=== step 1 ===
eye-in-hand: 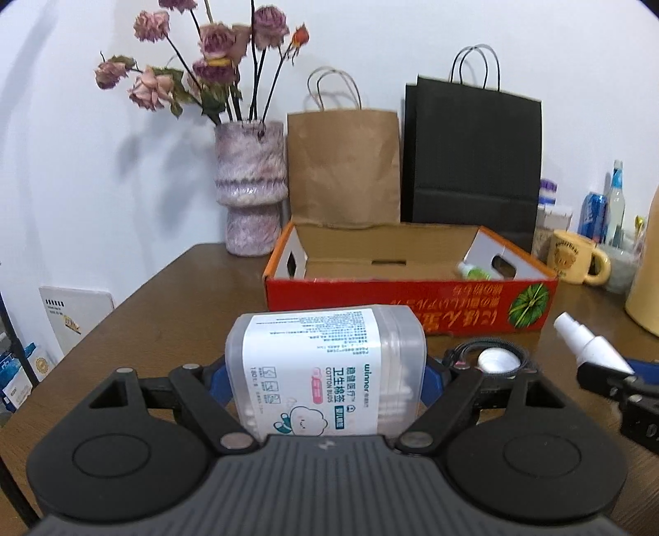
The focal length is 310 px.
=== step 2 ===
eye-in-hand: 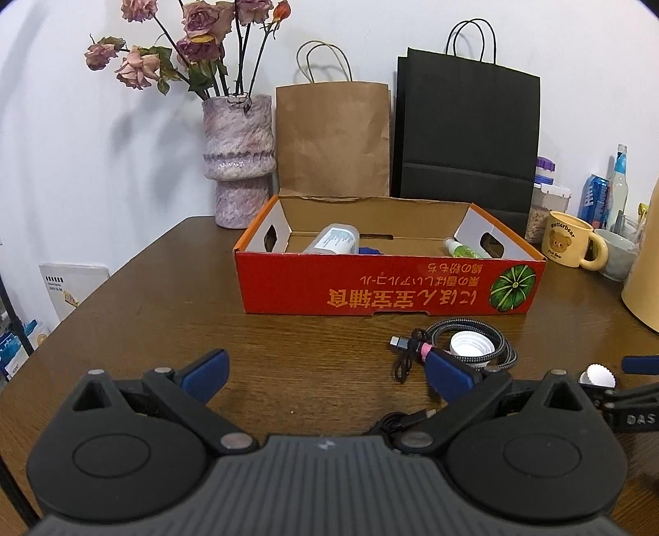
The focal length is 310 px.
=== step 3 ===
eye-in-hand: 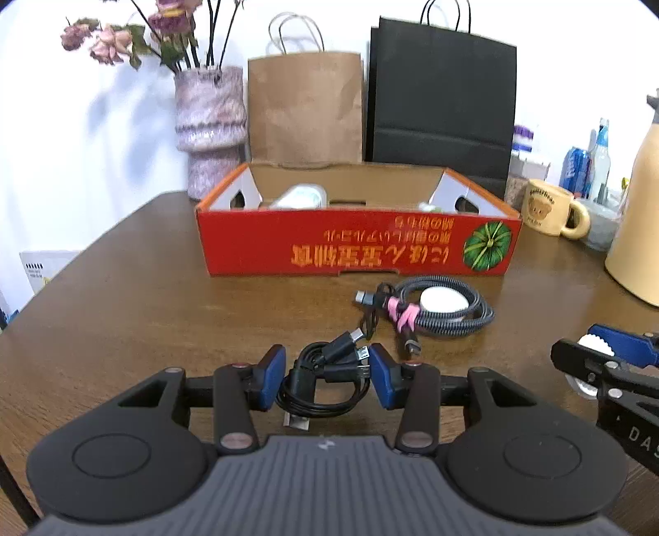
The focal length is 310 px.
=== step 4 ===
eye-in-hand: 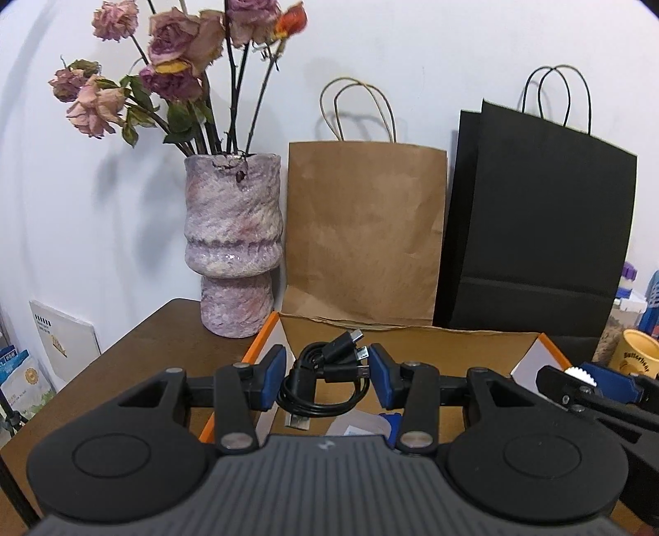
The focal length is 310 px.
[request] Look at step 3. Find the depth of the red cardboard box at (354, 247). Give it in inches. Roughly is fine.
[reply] 11
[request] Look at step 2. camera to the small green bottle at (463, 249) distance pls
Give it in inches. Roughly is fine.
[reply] 16
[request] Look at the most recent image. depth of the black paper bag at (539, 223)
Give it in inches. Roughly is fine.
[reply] 11
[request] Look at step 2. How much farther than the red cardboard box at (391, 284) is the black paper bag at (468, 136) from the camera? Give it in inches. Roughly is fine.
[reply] 6
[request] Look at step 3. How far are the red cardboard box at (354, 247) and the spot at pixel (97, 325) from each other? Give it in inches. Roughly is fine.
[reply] 10
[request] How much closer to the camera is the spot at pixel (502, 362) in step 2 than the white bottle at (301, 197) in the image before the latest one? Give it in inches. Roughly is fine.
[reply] 3
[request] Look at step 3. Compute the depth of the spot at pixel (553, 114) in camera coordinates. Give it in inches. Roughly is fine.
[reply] 20
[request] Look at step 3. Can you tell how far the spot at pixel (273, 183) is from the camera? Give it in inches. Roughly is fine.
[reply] 19
